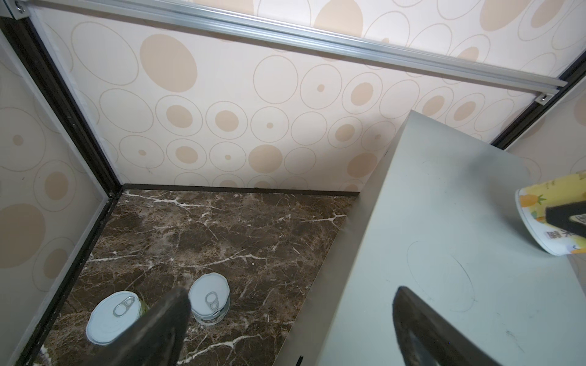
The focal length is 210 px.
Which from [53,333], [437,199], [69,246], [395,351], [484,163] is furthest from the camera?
[69,246]

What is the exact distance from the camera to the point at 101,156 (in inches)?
20.85

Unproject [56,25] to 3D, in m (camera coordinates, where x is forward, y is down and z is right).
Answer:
(0.360, -0.260, -0.411)

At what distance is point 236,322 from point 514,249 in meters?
0.458

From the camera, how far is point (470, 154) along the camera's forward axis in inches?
13.74

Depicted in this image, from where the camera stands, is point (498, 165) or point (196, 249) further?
point (196, 249)

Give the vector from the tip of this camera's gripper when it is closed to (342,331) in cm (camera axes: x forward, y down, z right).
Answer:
(4.7, 4.4, 3.7)

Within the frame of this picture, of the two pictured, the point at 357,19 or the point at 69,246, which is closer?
the point at 357,19

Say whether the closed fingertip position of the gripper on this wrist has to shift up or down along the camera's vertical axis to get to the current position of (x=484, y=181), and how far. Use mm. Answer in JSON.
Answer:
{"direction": "up", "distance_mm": 53}

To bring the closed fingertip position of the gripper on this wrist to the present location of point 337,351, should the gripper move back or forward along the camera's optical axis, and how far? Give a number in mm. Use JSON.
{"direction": "forward", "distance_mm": 39}

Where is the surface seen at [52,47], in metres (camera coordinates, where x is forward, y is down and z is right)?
(0.380, -0.236, -0.441)

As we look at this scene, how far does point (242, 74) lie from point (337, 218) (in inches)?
18.37

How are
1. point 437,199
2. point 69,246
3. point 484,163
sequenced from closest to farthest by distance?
point 437,199 < point 484,163 < point 69,246

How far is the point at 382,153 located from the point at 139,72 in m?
0.686

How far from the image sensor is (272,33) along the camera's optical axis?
387 millimetres

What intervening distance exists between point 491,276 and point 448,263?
0.042 m

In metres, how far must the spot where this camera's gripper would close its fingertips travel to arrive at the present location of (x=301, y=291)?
0.443

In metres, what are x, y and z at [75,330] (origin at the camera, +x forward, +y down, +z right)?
(0.372, 0.250, -0.391)

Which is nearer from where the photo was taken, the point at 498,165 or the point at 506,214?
the point at 506,214

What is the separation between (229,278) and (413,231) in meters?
0.413

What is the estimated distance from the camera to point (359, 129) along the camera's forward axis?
60.6cm

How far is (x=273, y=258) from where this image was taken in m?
0.532

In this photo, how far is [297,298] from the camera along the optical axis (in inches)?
18.88

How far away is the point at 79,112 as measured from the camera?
45.4 centimetres

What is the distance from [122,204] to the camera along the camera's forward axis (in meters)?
0.550

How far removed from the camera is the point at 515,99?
1.949ft

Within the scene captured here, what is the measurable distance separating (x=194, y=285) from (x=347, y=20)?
0.577 meters
